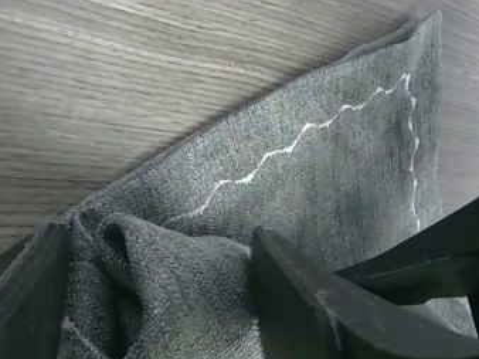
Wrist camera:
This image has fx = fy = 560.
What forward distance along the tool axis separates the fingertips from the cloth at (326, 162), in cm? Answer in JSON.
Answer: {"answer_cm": 6.1}
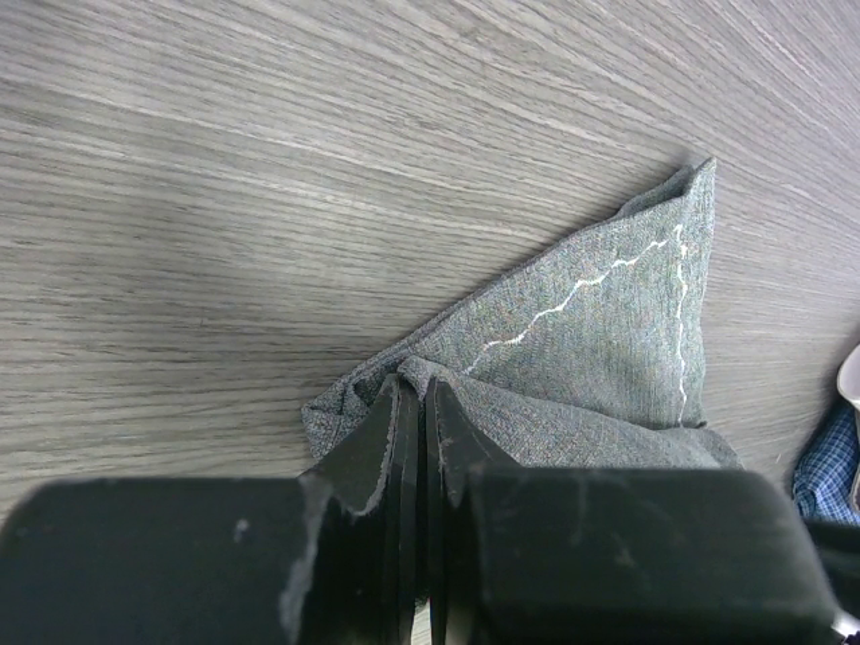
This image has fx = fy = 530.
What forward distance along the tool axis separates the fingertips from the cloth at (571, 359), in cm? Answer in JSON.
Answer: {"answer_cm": 4.1}
